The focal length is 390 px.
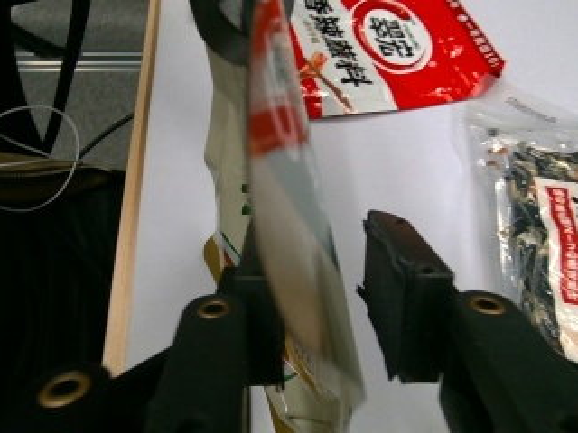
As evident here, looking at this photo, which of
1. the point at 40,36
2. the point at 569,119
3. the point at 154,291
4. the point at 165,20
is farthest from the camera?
the point at 40,36

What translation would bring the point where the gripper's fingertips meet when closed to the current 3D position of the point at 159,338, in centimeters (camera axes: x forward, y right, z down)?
(9.1, -7.7, 5.7)

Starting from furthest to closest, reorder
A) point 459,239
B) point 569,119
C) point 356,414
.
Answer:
point 569,119, point 459,239, point 356,414

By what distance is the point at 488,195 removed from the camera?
244 mm

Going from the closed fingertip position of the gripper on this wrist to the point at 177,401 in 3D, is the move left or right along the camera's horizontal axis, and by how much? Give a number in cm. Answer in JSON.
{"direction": "left", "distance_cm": 2.4}

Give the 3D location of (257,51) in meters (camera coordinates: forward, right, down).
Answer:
(0.080, -0.006, -0.034)

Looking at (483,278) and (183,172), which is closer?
(483,278)

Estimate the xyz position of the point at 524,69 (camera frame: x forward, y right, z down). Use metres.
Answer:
(0.317, 0.193, -0.120)

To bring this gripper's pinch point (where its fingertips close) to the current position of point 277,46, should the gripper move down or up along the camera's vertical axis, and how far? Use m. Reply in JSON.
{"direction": "up", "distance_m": 0.043}

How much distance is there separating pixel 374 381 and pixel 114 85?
124.3 centimetres

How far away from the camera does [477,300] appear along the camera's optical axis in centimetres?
7.2

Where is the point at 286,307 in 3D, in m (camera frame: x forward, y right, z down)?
(0.077, -0.001, 0.018)

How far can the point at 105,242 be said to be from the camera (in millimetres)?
317

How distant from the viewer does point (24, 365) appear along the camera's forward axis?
22.7 cm

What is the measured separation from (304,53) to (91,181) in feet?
0.760

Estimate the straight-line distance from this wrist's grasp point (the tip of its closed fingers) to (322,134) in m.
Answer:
0.173

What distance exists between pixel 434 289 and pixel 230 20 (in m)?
0.065

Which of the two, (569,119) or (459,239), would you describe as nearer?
(459,239)

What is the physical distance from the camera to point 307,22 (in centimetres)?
30.9

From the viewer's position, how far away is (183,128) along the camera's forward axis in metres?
0.270

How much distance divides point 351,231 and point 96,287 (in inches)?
7.35

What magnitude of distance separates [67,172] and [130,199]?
0.427 ft

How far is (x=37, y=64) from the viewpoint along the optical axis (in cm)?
121.2

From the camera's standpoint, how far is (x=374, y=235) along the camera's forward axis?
96 mm

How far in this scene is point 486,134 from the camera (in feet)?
0.869

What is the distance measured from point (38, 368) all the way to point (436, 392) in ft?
0.734

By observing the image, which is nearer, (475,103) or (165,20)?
(475,103)
